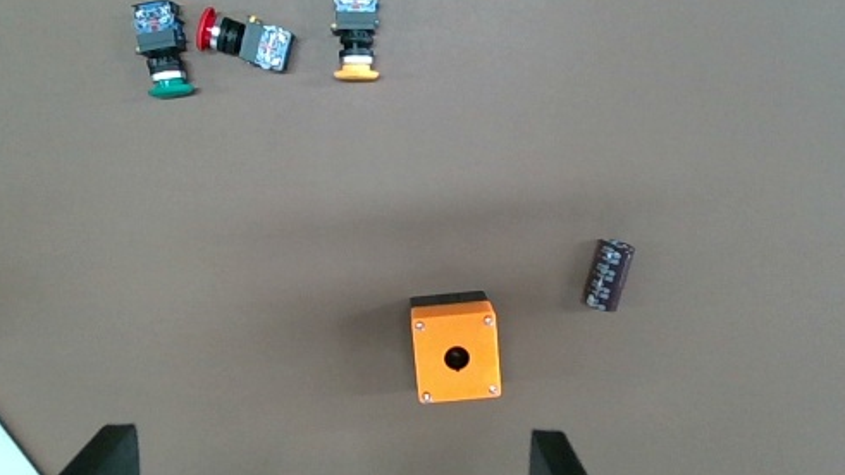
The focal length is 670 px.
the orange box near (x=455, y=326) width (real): 7 centimeters.
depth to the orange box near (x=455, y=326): 57 centimeters.
